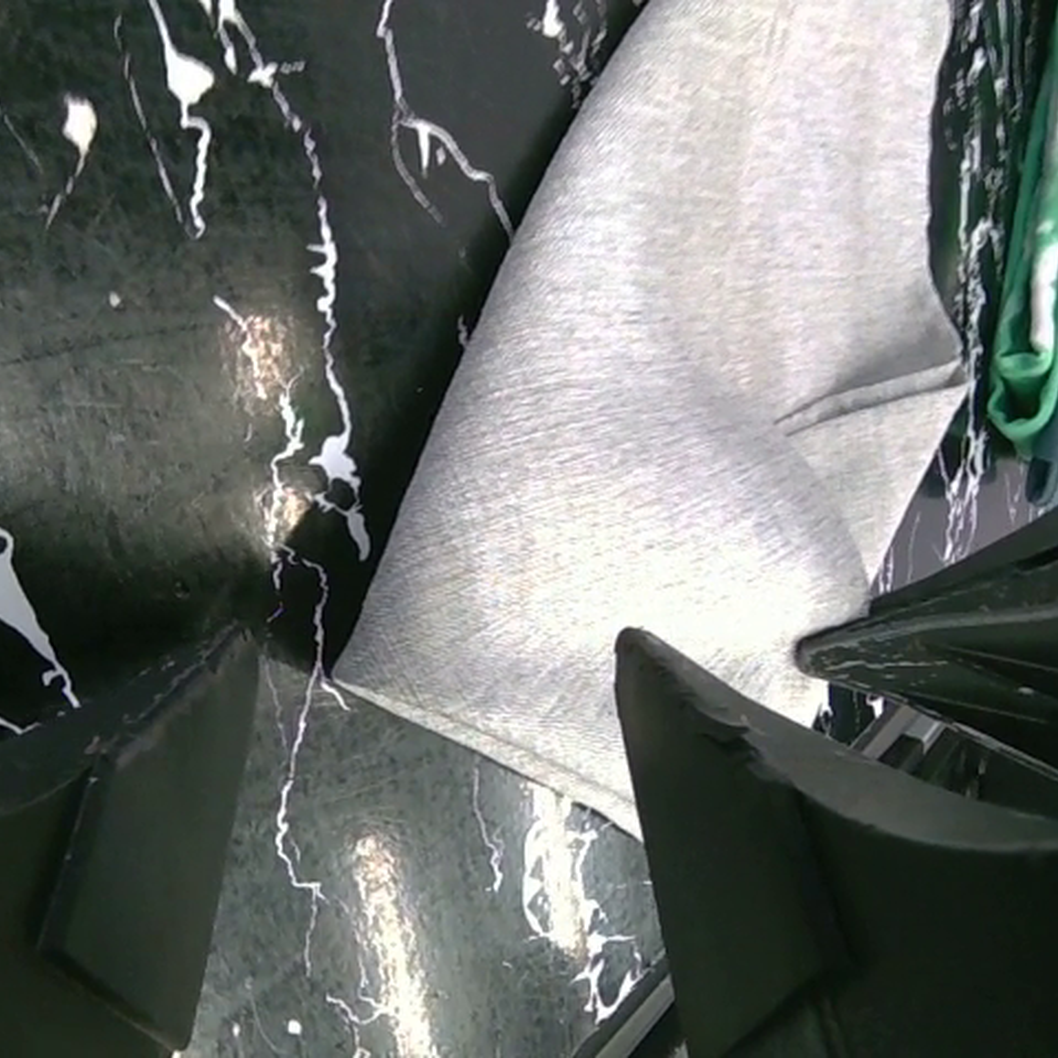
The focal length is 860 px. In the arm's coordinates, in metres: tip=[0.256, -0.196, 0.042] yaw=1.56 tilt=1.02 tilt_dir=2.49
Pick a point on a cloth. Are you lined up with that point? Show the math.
Cloth: at (706, 391)
Spot straight below the gripper: (348, 623)
Offset right in the image ≈ 0.113 m
Offset up in the image ≈ 0.049 m
Image right, in the arm's axes = (cos(yaw), sin(yaw)) = (cos(1.56), sin(1.56)) = (0.011, 1.000)
Image up, in the arm's axes = (-sin(yaw), cos(yaw)) = (-1.000, 0.011)
Move = offset right * image right + offset up * image up = 0.113 * (0.011, 1.000) + 0.049 * (-1.000, 0.011) = (-0.048, 0.114) m
New position = tip + move = (0.256, -0.196) + (-0.048, 0.114) = (0.208, -0.082) m
Length of the move = sqrt((-0.048)^2 + 0.114^2) = 0.124 m
Lined up (within 0.02 m)? 0.124 >= 0.02, so no
